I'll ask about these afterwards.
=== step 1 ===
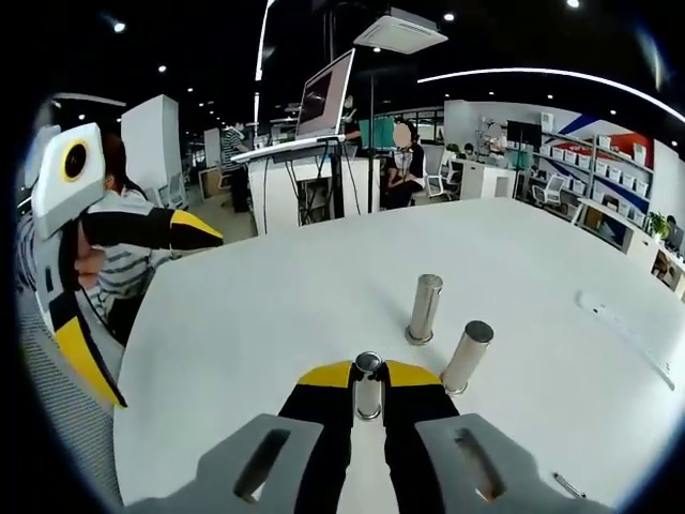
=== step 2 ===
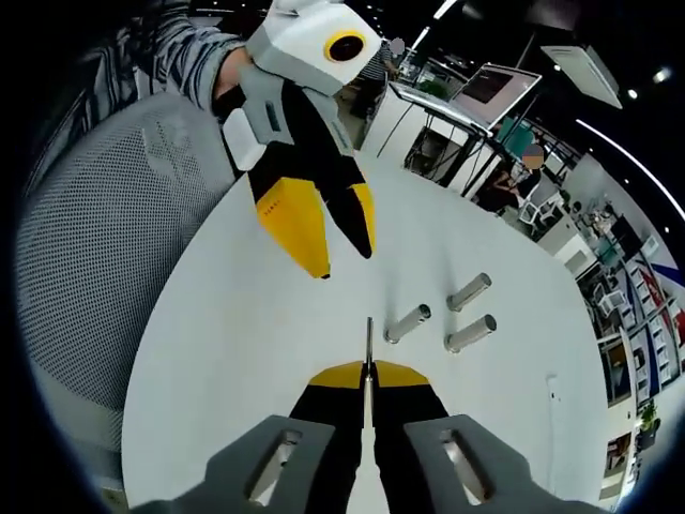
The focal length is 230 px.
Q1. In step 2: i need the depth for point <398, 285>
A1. around 267 millimetres

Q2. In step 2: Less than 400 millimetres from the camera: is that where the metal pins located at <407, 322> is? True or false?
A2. true

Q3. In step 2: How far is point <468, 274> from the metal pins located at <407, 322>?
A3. around 197 millimetres

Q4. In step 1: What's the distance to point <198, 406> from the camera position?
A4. around 121 millimetres

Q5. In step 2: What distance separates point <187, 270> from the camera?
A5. around 182 millimetres

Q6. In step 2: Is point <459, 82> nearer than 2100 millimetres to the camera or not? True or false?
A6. false

